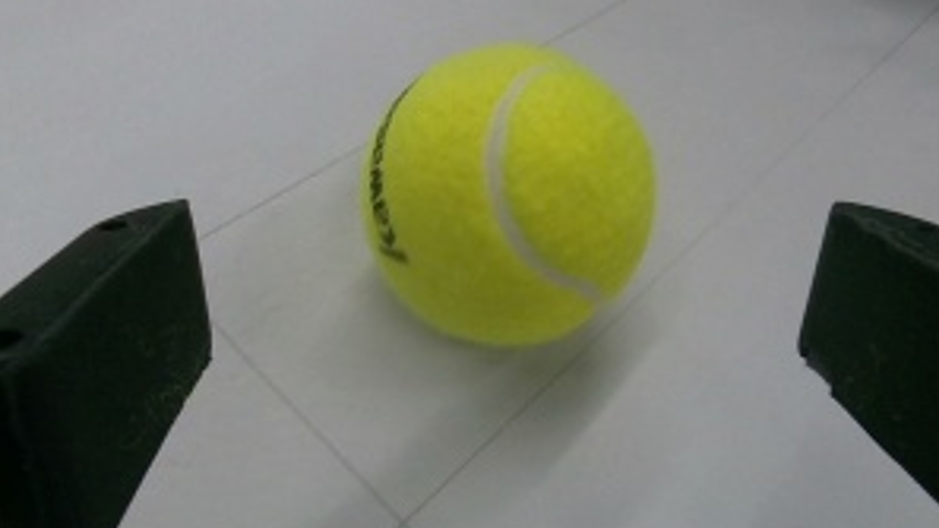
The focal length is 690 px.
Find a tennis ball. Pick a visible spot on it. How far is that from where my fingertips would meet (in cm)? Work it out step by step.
Where the fingertips would meet: at (491, 264), depth ~ 10.8 cm
Tennis ball: at (504, 184), depth ~ 12.7 cm
Ahead = object depth - fingertip depth = 12.7 - 10.8 = 1.9 cm
Right of the fingertips ~ 0.3 cm
Down from the fingertips ~ -1.6 cm
Total distance = sqrt(ahead**2 + right**2 + down**2) = sqrt(1.9**2 + 0.3**2 + (-1.6)**2) = 2.5 cm
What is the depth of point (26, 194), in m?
0.18
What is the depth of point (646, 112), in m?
0.24
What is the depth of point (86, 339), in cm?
7.0
